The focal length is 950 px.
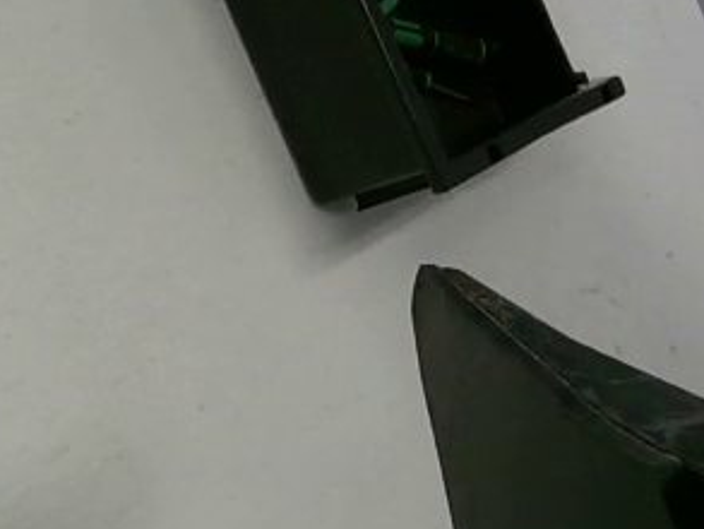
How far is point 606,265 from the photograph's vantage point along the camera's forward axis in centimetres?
55.0

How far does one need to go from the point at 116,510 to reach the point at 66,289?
8.0 cm

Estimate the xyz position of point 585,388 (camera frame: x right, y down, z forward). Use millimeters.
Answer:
(22, 12, 100)

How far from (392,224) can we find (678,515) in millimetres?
371

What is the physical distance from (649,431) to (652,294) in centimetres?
50.7

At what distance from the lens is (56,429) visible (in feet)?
1.05

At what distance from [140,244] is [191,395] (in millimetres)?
60

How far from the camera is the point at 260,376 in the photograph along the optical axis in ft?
1.25

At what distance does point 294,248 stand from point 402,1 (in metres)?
0.14

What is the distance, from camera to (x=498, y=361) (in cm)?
11.5

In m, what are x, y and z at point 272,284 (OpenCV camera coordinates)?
(-0.033, 0.008, 0.393)

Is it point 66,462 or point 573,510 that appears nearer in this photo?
point 573,510

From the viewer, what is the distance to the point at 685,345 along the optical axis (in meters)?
0.59

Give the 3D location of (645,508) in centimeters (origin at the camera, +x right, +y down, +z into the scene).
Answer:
(2.3, 1.9, 8.1)

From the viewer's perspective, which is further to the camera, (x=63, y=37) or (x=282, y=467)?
(x=282, y=467)

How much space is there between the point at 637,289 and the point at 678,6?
216 millimetres

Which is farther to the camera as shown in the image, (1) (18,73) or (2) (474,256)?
(2) (474,256)

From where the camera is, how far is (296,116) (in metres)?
0.40

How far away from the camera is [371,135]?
0.37m

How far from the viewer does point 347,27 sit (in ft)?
1.15

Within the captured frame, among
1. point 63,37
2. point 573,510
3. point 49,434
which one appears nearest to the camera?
point 573,510

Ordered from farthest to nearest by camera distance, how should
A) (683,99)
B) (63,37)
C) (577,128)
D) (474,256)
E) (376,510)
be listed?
1. (683,99)
2. (577,128)
3. (474,256)
4. (376,510)
5. (63,37)

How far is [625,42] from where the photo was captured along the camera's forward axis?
23.88 inches
